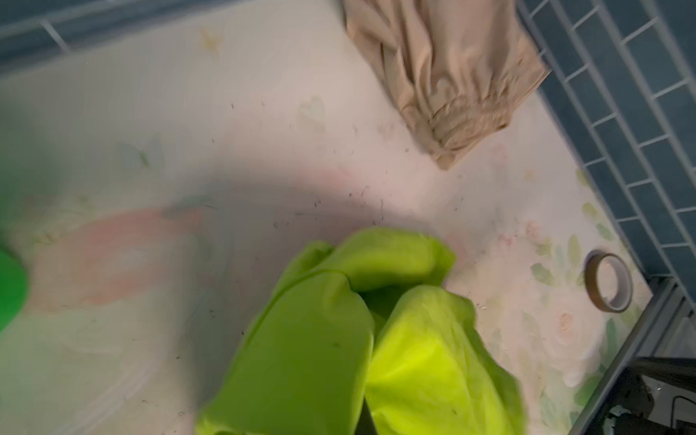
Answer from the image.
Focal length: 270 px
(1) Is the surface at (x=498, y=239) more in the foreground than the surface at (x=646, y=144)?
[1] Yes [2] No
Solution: 1
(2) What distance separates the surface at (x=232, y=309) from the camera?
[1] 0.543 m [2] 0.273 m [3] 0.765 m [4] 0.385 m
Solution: 2
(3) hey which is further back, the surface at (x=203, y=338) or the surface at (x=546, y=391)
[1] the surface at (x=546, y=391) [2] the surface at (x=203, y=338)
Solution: 1
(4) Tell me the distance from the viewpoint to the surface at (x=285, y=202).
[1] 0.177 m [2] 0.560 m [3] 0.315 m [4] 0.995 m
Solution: 3
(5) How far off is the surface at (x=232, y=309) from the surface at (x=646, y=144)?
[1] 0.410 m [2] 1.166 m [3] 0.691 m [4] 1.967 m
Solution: 3
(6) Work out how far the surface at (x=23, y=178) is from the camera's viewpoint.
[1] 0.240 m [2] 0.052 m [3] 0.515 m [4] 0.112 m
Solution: 1
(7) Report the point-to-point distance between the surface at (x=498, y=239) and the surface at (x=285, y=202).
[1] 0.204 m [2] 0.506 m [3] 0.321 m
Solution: 3
